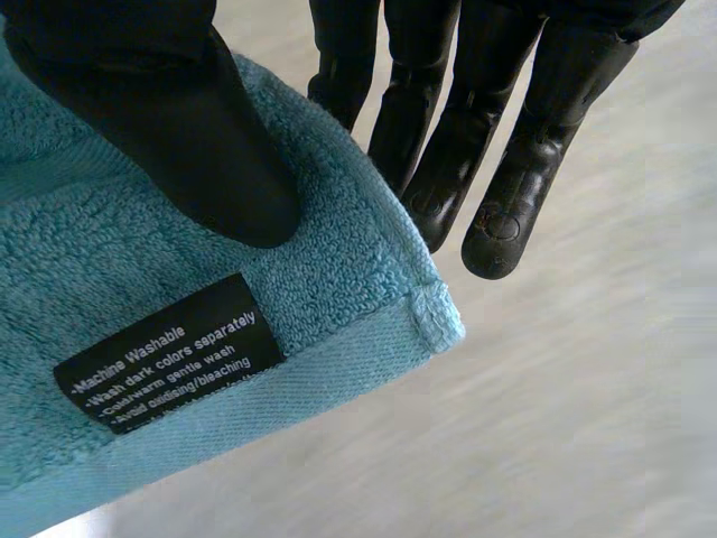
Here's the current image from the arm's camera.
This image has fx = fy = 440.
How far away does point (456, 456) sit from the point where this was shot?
66.5 cm
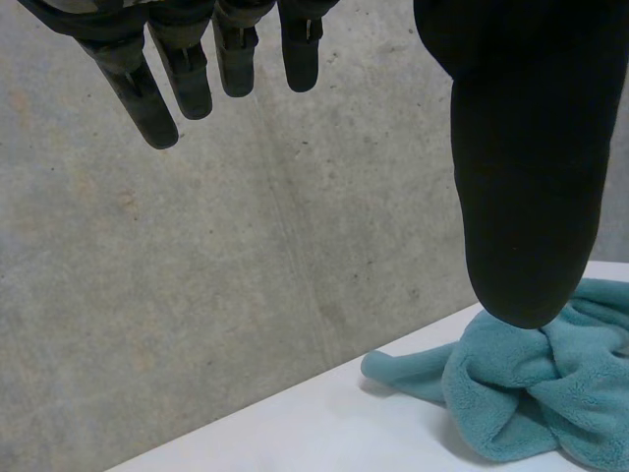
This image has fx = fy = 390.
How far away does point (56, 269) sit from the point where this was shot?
60.0 cm
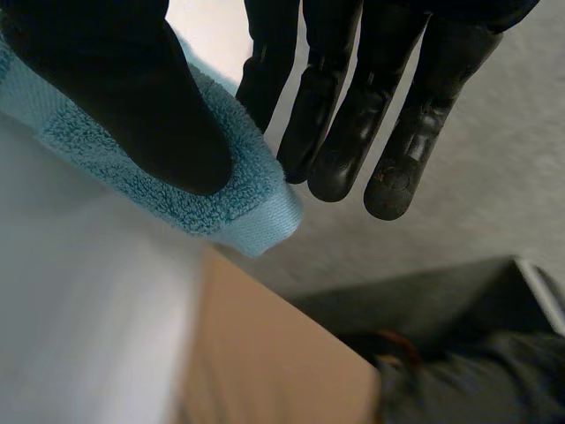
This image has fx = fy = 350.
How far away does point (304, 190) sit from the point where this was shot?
90.7 cm
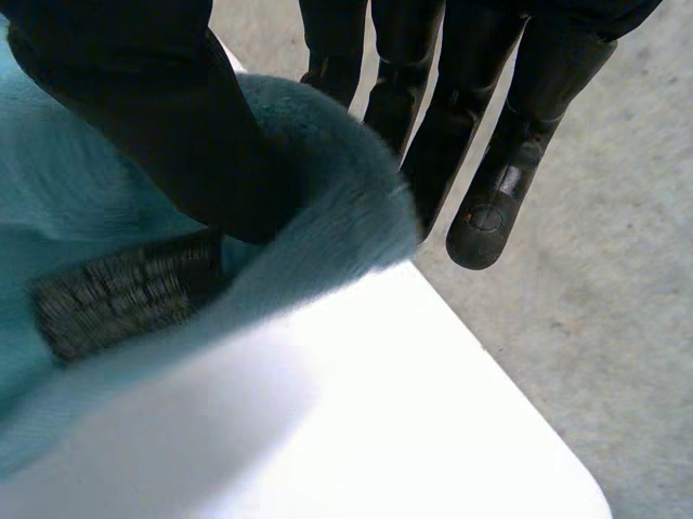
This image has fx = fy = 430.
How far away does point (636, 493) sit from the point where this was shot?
60.6 cm
